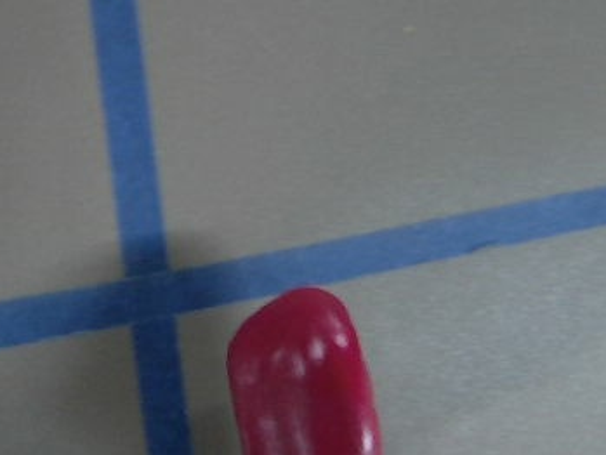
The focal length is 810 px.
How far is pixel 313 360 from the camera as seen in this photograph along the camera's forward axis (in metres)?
0.146

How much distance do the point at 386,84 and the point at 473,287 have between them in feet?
0.183

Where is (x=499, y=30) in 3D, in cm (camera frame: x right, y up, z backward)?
(4.9, 4.9, -20.3)

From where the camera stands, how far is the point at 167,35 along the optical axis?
17.7 centimetres

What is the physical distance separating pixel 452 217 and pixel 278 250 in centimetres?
4.6

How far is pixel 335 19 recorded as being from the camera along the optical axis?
18.9 cm

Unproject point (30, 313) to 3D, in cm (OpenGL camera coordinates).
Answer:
(-5.9, -1.9, -17.2)

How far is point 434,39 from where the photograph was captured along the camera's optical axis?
19.7 cm

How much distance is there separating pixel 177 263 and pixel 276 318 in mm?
39

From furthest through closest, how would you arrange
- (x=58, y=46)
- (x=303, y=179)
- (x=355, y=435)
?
(x=303, y=179) > (x=58, y=46) > (x=355, y=435)

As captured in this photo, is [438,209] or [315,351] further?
[438,209]

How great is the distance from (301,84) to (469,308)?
0.071 m

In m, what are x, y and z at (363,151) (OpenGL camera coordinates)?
(0.014, 0.018, -0.194)

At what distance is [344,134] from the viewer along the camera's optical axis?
0.630 feet

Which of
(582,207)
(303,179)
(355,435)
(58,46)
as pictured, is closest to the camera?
(355,435)

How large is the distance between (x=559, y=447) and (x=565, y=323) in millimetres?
33

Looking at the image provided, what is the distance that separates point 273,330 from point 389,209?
59 millimetres

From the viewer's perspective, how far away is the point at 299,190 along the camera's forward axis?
189mm

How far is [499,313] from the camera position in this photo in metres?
0.209

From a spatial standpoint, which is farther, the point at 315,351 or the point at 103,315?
the point at 103,315

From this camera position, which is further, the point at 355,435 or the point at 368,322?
the point at 368,322

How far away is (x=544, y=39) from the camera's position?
0.680 feet

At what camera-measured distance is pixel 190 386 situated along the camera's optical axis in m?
0.184
